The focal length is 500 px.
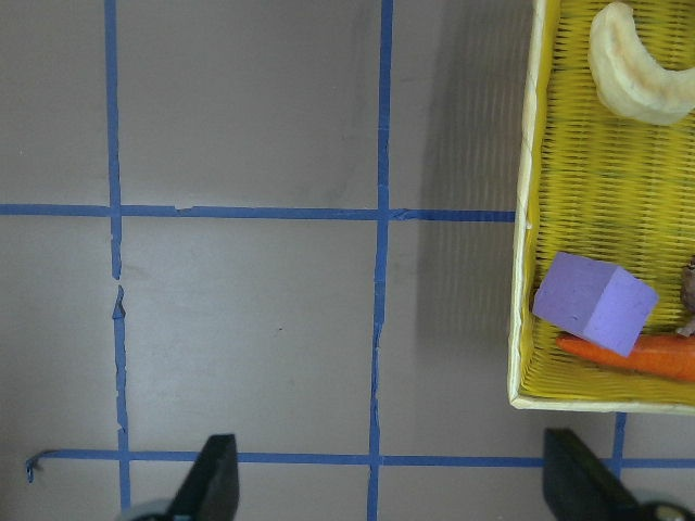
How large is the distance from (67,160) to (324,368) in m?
0.305

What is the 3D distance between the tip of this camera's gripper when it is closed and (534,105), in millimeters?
313

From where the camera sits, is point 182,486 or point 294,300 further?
point 294,300

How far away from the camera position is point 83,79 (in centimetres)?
45.0

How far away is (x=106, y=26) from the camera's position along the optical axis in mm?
443

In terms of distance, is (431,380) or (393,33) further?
(431,380)

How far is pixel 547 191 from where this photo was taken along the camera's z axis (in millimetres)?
453

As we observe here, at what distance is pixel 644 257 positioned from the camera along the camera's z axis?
46.0 centimetres

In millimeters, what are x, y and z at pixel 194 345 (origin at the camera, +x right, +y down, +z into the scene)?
(-147, 80, 483)

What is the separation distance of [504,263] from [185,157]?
1.015ft

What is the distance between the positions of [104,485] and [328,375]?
0.254 m

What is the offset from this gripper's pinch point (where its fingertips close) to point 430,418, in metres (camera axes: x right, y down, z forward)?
(0.067, 0.095, 0.331)

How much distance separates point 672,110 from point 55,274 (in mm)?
560

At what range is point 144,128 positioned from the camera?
0.455 m

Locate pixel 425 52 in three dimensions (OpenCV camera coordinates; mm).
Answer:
(67, -185, 445)

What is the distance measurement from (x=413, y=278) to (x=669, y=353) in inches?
9.01

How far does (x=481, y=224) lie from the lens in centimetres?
46.5

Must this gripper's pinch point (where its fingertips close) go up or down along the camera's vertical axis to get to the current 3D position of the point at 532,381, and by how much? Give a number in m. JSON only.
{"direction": "down", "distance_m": 0.042}

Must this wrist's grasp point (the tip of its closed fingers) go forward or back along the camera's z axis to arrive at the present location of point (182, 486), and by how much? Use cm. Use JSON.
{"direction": "back", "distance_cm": 4.4}

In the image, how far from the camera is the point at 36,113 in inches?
17.88

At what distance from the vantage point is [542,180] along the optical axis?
0.452 meters

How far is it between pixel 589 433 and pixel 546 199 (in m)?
0.236

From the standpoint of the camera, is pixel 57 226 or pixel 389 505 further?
pixel 389 505

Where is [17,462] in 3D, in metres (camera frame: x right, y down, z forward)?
(-0.332, 0.201, 0.502)

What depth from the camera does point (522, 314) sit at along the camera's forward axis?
40.8 cm
